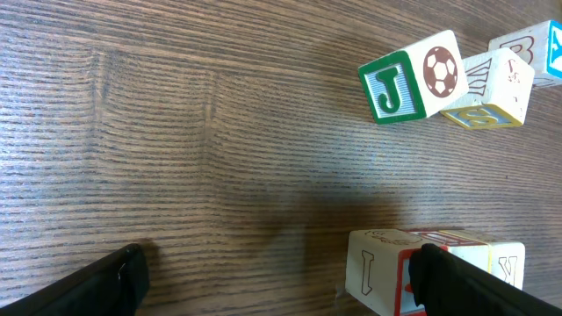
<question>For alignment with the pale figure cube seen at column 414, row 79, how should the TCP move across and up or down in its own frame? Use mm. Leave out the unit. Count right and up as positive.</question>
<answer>[53, 51]</answer>
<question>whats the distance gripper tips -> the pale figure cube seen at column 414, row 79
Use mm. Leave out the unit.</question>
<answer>85</answer>
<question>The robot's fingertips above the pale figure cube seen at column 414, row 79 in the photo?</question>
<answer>no</answer>
